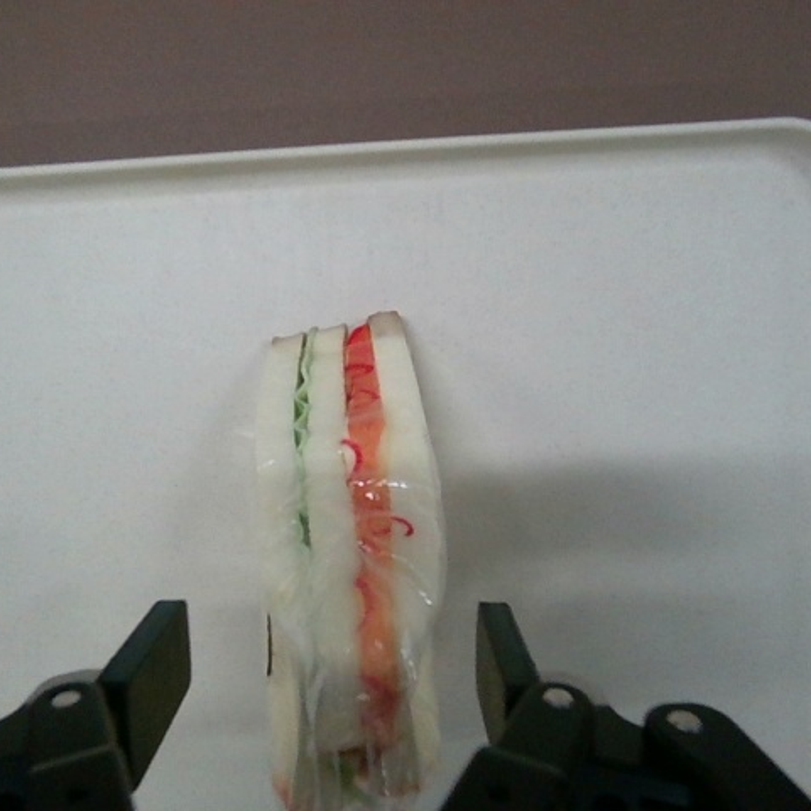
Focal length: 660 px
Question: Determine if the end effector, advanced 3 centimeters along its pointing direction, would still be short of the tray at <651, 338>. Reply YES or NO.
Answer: YES

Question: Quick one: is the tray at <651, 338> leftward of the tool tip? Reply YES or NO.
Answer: NO

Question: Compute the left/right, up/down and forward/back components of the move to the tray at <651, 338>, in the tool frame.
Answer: right 10.6 centimeters, up 6.7 centimeters, forward 7.8 centimeters

